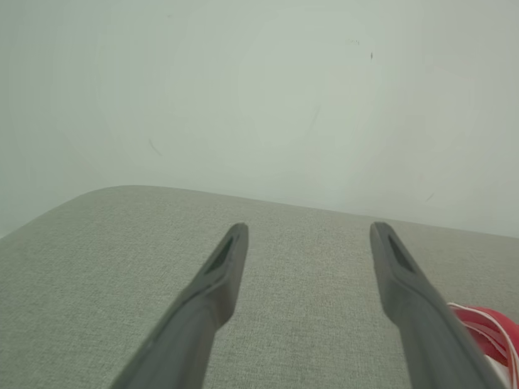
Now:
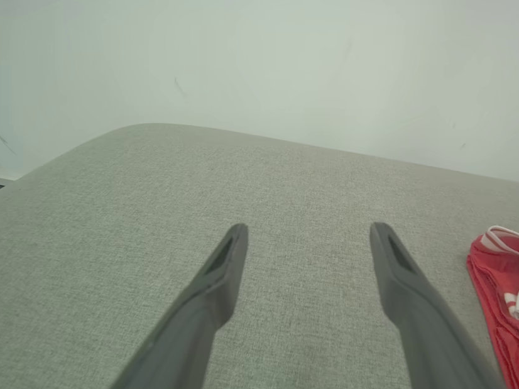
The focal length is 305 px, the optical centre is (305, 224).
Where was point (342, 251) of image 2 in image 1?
[305, 328]
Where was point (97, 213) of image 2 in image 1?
[56, 295]
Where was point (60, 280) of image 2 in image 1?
[10, 377]
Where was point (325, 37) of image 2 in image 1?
[292, 103]
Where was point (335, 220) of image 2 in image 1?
[299, 292]
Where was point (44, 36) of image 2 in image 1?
[19, 100]
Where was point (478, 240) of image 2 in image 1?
hidden
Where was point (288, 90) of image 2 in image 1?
[259, 150]
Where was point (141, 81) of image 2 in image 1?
[115, 142]
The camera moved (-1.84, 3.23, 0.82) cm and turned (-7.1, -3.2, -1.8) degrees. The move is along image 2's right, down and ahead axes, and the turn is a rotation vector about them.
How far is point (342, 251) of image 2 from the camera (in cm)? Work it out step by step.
Match in image 1: (305, 328)
Lens distortion: small
Without the rotation = (305, 328) rotated by (7.1, 3.2, 1.8) degrees = (319, 288)
Disparity in y = 288 - 251 = 37 px
Pixels from centre = 288 - 224 = 64 px
Depth = (focal length × move down - pixels from centre × move ahead) / disparity = (305 × 3.23 - 64 × 0.82) / 37 = (985.15 - 52.48) / 37 = 932.67 / 37 = 25.2 cm
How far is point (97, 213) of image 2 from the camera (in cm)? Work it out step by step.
Match in image 1: (56, 295)
Lens distortion: too large to triangulate
Estimated depth ≈ 26.6 cm
